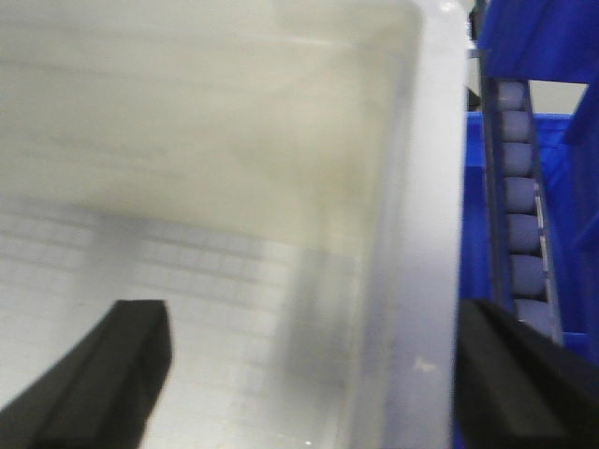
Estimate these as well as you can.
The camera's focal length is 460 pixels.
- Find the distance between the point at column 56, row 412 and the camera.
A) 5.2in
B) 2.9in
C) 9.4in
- B) 2.9in
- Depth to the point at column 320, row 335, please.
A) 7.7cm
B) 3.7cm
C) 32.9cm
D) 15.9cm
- C) 32.9cm
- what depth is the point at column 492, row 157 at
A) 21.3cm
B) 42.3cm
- B) 42.3cm
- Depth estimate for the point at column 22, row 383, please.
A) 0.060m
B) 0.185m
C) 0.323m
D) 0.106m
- C) 0.323m
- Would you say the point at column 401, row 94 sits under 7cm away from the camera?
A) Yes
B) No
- B) No
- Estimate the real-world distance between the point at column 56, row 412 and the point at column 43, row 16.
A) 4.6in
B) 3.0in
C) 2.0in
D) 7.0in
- D) 7.0in
